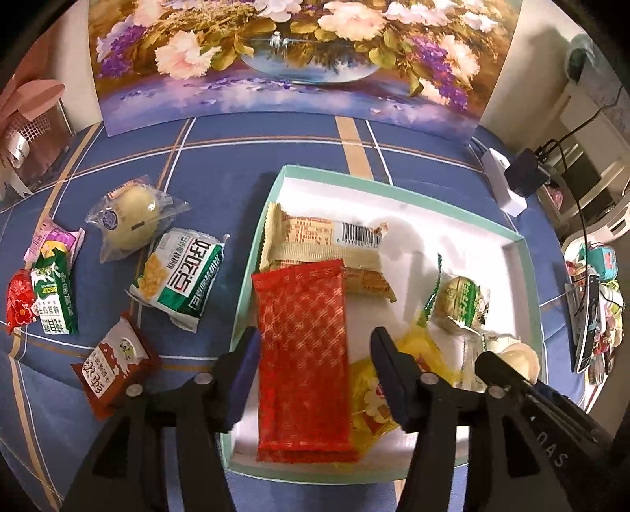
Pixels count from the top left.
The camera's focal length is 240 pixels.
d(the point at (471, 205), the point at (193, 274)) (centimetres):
31.3
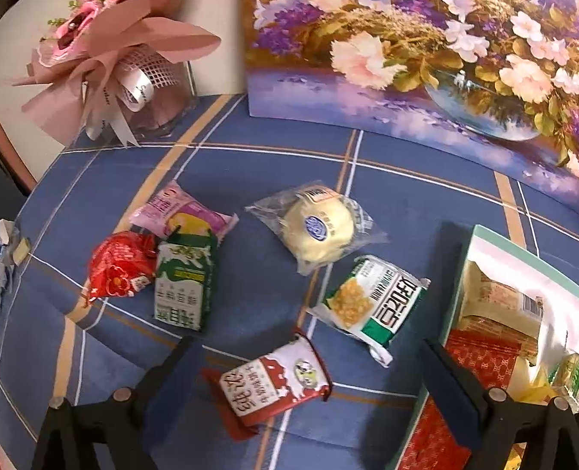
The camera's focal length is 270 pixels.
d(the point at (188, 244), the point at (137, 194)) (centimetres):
16.8
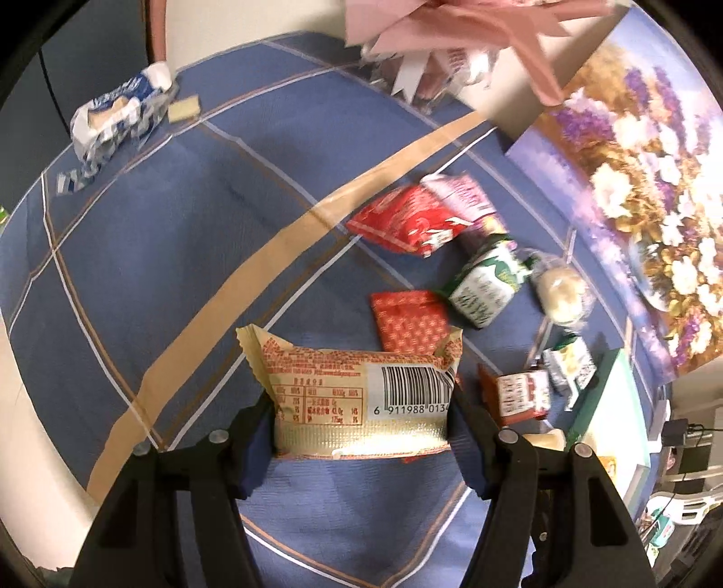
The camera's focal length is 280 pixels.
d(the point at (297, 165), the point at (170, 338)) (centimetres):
18.4
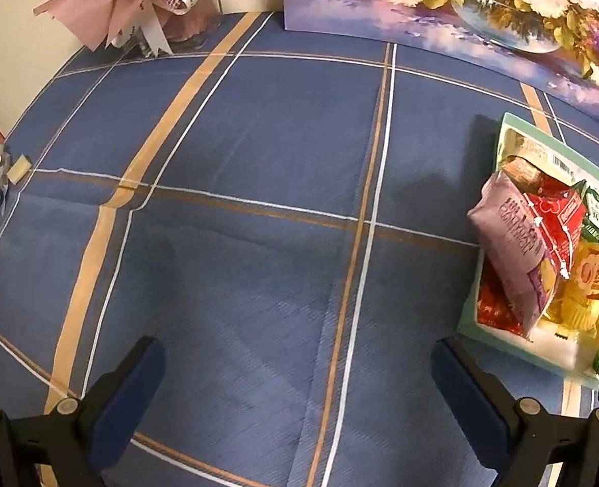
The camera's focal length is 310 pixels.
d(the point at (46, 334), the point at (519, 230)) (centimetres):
38.6
